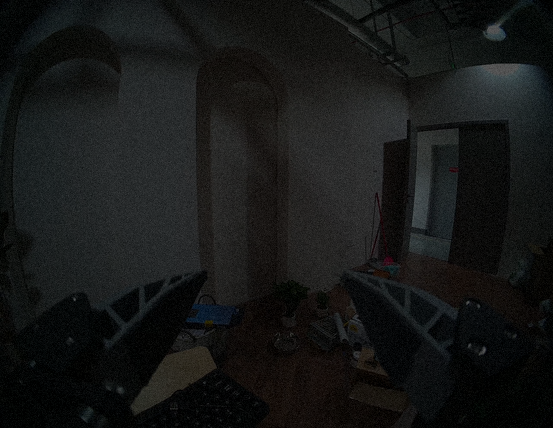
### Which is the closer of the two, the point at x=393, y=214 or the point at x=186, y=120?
the point at x=186, y=120

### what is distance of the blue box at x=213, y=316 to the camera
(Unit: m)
1.13m

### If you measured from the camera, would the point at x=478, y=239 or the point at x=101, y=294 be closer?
the point at x=101, y=294

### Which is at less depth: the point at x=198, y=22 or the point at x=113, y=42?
the point at x=113, y=42

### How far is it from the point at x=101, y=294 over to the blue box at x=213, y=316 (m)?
0.92m

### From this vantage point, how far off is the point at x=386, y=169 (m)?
3.00m

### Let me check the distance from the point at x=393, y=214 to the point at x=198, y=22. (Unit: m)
3.42m

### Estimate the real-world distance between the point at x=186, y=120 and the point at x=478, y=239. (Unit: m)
3.76m

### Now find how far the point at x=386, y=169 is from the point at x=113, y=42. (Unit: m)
3.37m

